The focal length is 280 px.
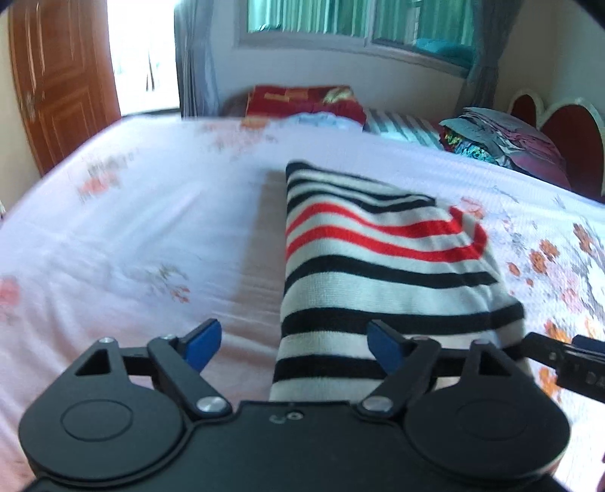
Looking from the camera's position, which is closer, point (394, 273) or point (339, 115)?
point (394, 273)

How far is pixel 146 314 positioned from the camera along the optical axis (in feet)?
0.75

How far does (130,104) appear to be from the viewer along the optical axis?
2651 millimetres

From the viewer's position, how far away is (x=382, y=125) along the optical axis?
1.41m

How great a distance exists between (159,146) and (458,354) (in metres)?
0.53

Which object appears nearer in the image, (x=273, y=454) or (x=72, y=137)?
(x=273, y=454)

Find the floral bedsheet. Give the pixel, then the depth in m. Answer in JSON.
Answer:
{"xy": [132, 227], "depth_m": 0.301}

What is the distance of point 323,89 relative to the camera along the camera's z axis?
1.50 meters

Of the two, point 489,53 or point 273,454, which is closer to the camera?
point 273,454

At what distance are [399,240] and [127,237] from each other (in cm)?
30.4

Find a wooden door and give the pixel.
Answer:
(57, 76)

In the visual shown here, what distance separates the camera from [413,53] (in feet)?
4.54

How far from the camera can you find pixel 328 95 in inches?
56.16

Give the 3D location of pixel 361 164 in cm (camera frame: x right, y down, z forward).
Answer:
(11.0, -15.4, 44.3)

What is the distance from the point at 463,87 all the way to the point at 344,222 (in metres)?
2.00

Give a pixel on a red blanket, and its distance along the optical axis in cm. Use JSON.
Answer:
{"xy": [306, 100], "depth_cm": 136.7}

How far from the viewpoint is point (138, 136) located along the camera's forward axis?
0.47 metres

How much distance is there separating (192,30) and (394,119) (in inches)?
54.85

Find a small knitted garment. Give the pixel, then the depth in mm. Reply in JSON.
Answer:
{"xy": [378, 265], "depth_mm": 227}

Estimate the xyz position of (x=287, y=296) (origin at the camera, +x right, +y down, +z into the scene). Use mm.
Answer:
(-6, 30, 212)

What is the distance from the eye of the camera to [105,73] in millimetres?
1522
